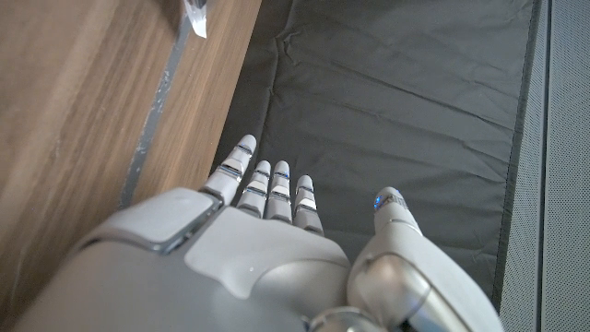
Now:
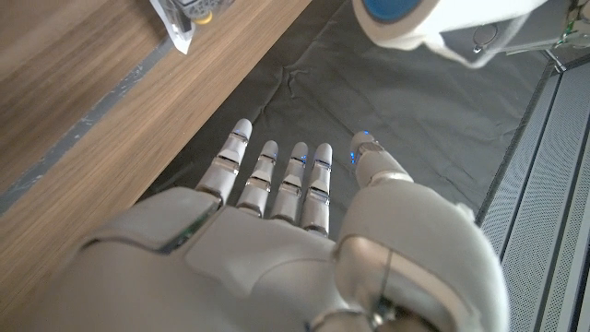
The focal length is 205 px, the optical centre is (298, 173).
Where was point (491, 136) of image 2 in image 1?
[509, 16]
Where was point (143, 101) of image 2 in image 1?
[176, 114]
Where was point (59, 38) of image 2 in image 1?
[97, 51]
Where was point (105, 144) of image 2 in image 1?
[159, 172]
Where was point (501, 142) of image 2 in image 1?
[521, 18]
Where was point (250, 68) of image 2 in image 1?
[244, 53]
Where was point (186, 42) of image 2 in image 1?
[203, 23]
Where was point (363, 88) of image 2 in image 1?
[361, 23]
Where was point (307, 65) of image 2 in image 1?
[297, 25]
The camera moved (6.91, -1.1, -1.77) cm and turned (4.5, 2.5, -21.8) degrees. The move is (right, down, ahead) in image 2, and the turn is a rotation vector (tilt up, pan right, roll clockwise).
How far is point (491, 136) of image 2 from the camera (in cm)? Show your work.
Match in image 1: (509, 16)
Lens distortion: small, but non-square pixels can throw off triangulation
Estimated depth ≈ 71.3 cm
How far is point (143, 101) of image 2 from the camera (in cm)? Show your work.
Match in image 1: (176, 114)
Lens distortion: small, but non-square pixels can throw off triangulation
Estimated depth ≈ 24.3 cm
